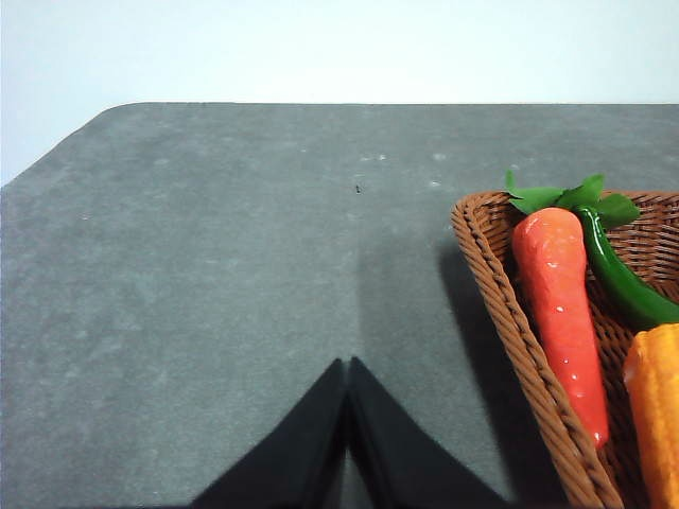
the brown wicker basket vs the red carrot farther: brown wicker basket
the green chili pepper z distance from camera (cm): 27.8
